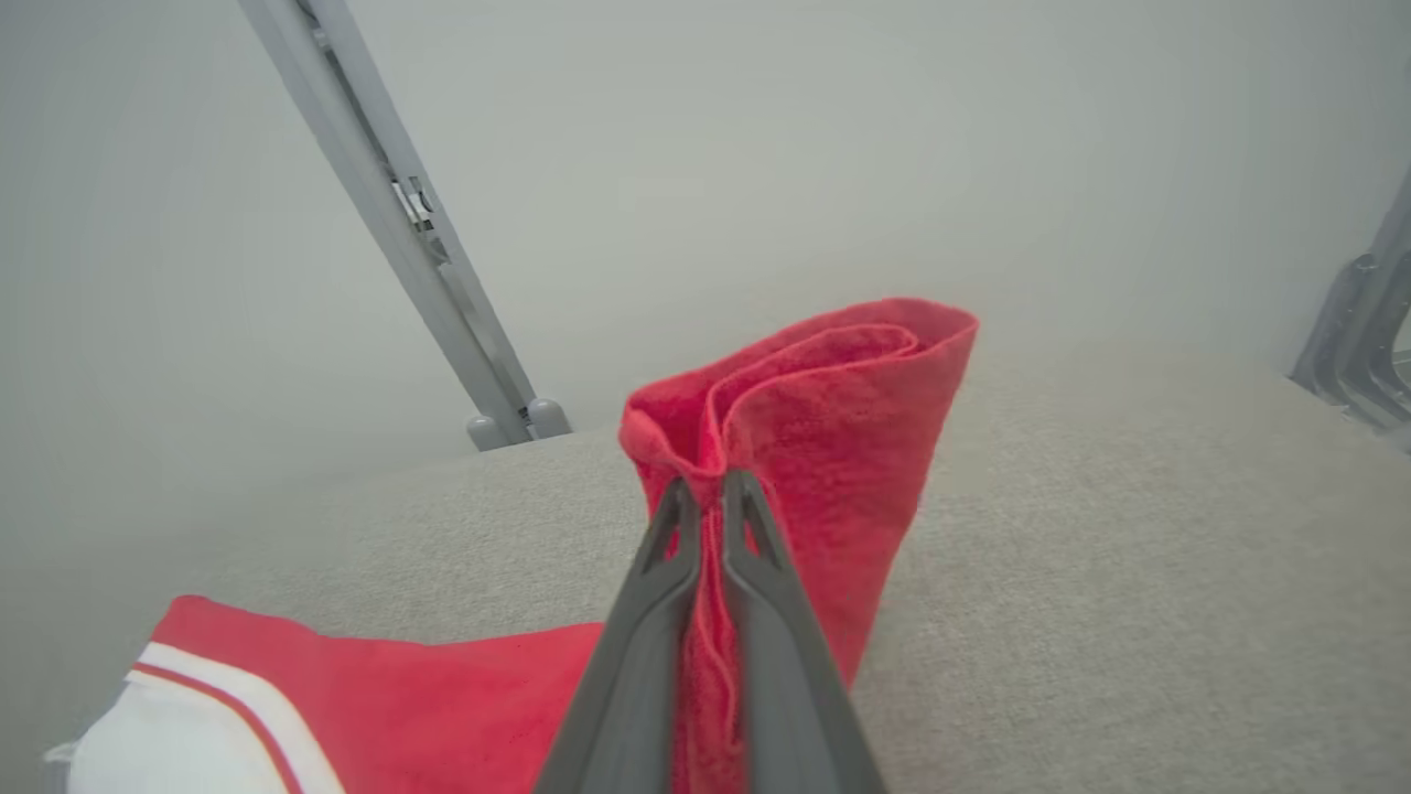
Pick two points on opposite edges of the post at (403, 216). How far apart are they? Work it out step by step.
True size ≈ 7.7 cm
Endpoints: (371, 234), (439, 197)
Size in pixels = √((439 − 371)² + (234 − 197)²) = 77 px
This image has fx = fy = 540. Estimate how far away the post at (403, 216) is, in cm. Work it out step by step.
Distance = focal length × true size ÷ size in pixels = 540 × 7.7 ÷ 77 = 54.0 cm
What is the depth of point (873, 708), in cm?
18.0
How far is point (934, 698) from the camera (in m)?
0.179
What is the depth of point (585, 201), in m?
0.513
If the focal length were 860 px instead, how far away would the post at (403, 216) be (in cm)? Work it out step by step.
Distance = focal length × true size ÷ size in pixels = 860 × 7.7 ÷ 77 = 86.0 cm
